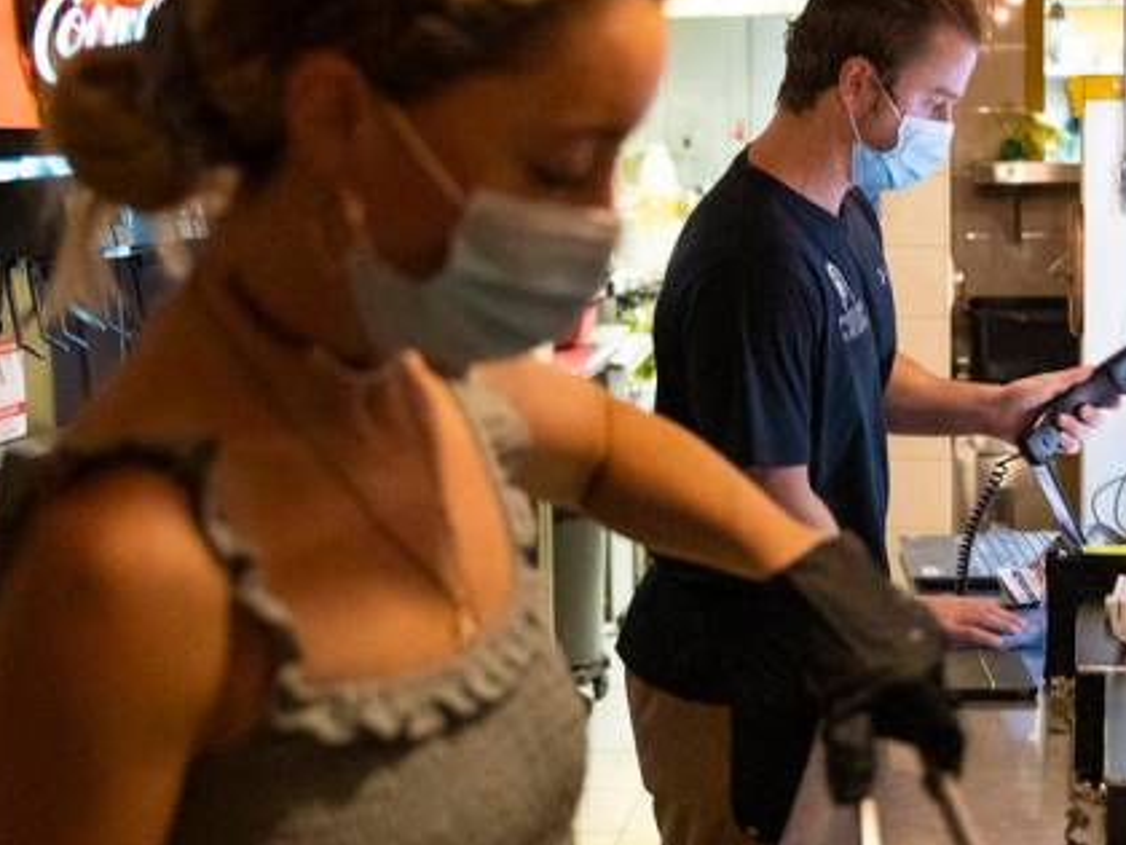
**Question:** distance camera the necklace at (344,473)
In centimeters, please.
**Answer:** 168.5cm

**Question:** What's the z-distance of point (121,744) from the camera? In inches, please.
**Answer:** 59.2in

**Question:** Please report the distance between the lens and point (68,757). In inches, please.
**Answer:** 58.7in

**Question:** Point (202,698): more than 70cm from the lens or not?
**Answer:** yes

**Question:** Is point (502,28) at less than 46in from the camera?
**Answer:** no

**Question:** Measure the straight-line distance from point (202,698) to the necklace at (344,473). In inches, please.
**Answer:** 7.2in

